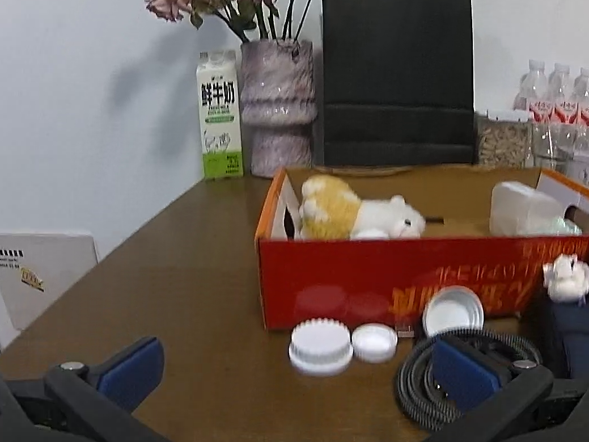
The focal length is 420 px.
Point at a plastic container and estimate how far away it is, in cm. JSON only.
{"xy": [524, 210], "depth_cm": 37.5}
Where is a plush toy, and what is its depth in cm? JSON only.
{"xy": [359, 213], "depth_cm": 40.0}
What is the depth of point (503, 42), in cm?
69.9
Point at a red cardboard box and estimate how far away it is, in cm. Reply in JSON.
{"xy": [416, 275], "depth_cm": 27.6}
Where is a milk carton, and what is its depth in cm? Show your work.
Location: (220, 116)
Endpoints: (198, 115), (239, 113)
Span in the image = sqrt((239 - 198)^2 + (115 - 113)^2) = 41 px
Physical span: about 7.4 cm
Depth = focal length * physical span / span in the image = 420 * 7.4 / 41 = 75.8 cm
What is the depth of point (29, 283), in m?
1.050
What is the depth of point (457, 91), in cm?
64.4
